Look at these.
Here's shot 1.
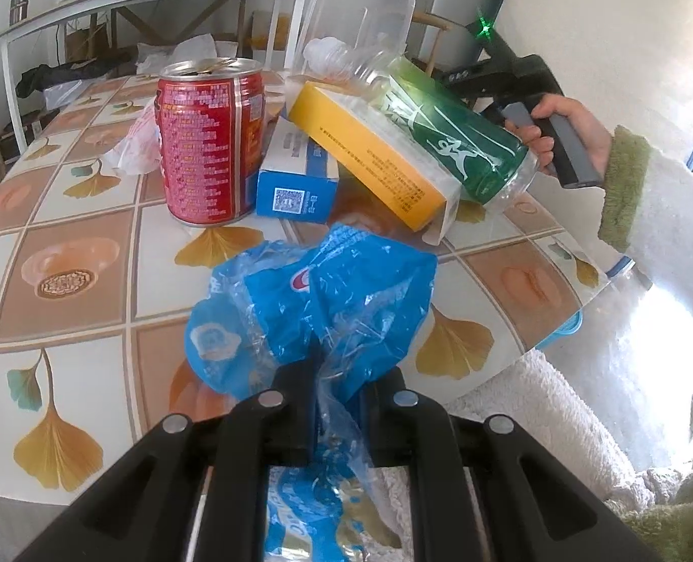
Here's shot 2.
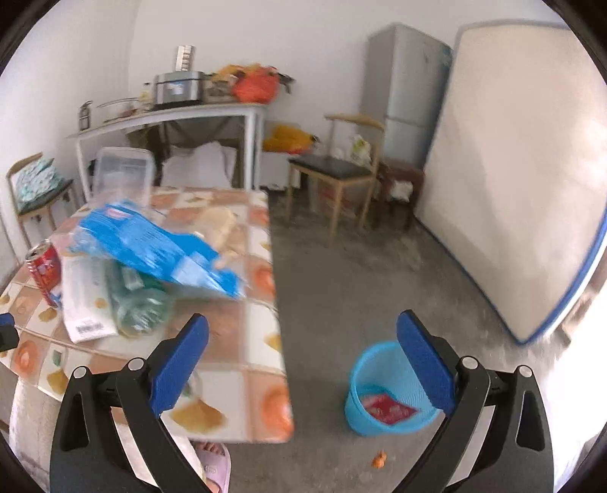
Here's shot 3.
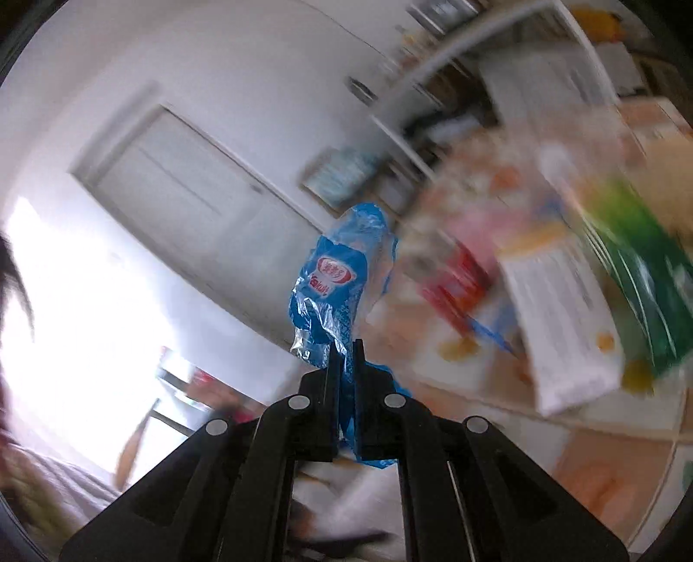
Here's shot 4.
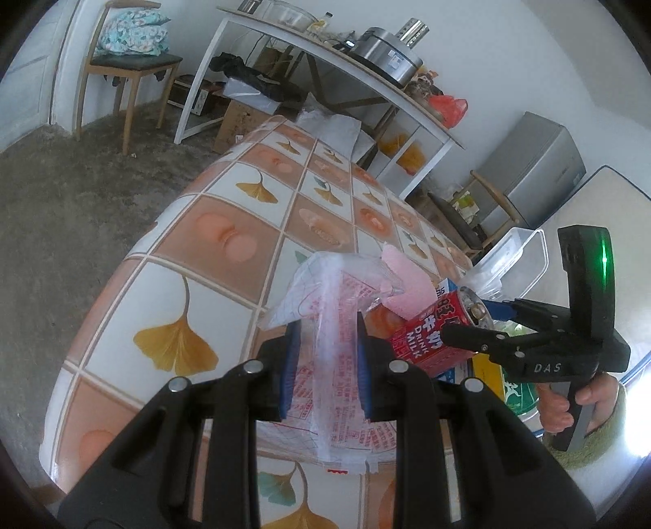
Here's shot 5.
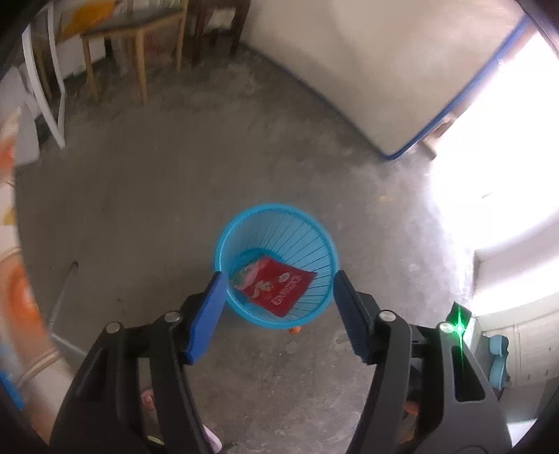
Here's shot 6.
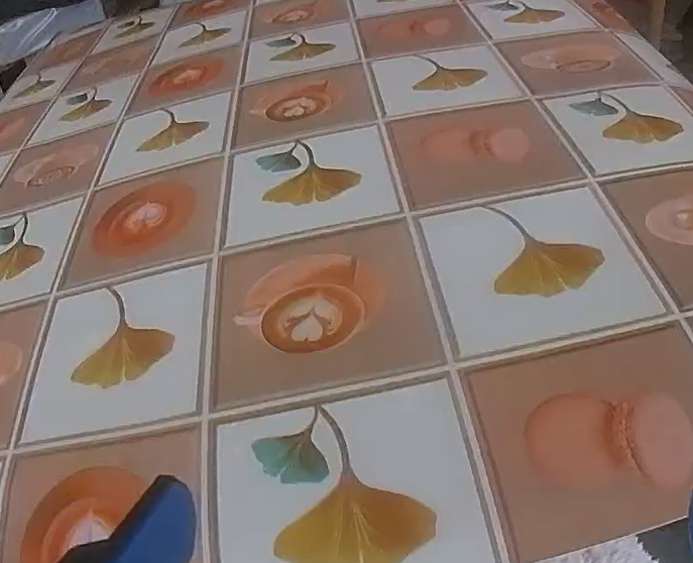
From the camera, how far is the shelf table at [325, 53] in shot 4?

In camera coordinates, the shelf table at [325, 53] in shot 4 has a depth of 28.6 inches.

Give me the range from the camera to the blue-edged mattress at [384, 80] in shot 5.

By my estimate, the blue-edged mattress at [384, 80] in shot 5 is 31.8 inches from the camera.

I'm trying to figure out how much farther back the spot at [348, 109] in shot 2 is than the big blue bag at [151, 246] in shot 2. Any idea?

Measured from the camera, the spot at [348, 109] in shot 2 sits behind the big blue bag at [151, 246] in shot 2 by 71.6 inches.

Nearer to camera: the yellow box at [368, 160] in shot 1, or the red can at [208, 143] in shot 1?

Between the yellow box at [368, 160] in shot 1 and the red can at [208, 143] in shot 1, the lens is nearest to the red can.

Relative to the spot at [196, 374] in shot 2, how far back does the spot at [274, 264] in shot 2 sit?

Along the depth axis, the spot at [274, 264] in shot 2 lies beyond the spot at [196, 374] in shot 2 by 37.5 inches.

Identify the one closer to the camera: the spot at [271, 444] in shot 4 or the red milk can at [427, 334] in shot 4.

Of the spot at [271, 444] in shot 4 and the red milk can at [427, 334] in shot 4, the one in front from the camera's view is the spot at [271, 444] in shot 4.

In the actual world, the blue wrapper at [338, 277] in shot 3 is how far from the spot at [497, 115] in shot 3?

From the blue wrapper at [338, 277] in shot 3 to the spot at [497, 115] in shot 3 it is 55.6 inches.

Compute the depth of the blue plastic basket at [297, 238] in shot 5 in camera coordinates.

Looking through the camera, the blue plastic basket at [297, 238] in shot 5 is about 21.1 inches away.

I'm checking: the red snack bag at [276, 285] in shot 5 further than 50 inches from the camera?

No.

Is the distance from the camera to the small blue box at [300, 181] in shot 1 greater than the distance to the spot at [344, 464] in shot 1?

Yes.

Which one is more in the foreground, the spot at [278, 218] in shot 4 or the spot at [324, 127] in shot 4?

Of the spot at [324, 127] in shot 4 and the spot at [278, 218] in shot 4, the one nearer the lens is the spot at [278, 218] in shot 4.

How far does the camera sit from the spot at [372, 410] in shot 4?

In camera coordinates, the spot at [372, 410] in shot 4 has a depth of 2.4 inches.

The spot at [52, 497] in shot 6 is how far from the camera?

The distance from the camera to the spot at [52, 497] in shot 6 is 8.9 inches.

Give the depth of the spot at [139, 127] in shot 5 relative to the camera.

From where the picture was taken, the spot at [139, 127] in shot 5 is about 26.4 inches away.

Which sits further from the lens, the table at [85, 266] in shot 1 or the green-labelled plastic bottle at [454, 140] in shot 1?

Comparing the green-labelled plastic bottle at [454, 140] in shot 1 with the table at [85, 266] in shot 1, the object at greater depth is the green-labelled plastic bottle.

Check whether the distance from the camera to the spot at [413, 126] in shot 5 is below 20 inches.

No.

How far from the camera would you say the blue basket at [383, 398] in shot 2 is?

The camera is separated from the blue basket at [383, 398] in shot 2 by 22.5 inches.

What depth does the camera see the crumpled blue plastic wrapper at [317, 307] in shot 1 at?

Seen from the camera, the crumpled blue plastic wrapper at [317, 307] in shot 1 lies at a depth of 3.9 inches.

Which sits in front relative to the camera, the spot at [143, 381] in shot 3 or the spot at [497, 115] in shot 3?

Depth-wise, of the spot at [143, 381] in shot 3 and the spot at [497, 115] in shot 3, the nearer is the spot at [497, 115] in shot 3.

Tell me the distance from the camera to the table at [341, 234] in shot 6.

The range from the camera to the table at [341, 234] in shot 6 is 12.2 inches.

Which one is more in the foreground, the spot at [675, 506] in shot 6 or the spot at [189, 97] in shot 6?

Comparing the spot at [675, 506] in shot 6 with the spot at [189, 97] in shot 6, the nearer to the camera is the spot at [675, 506] in shot 6.

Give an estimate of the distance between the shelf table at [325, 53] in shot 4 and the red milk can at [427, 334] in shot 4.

Going straight from the shelf table at [325, 53] in shot 4 to the red milk can at [427, 334] in shot 4 covers 39.9 inches.

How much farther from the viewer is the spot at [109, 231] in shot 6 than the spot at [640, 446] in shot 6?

The spot at [109, 231] in shot 6 sits deeper in the scene than the spot at [640, 446] in shot 6, by 6.2 inches.

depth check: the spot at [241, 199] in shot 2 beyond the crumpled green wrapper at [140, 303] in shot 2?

Yes.

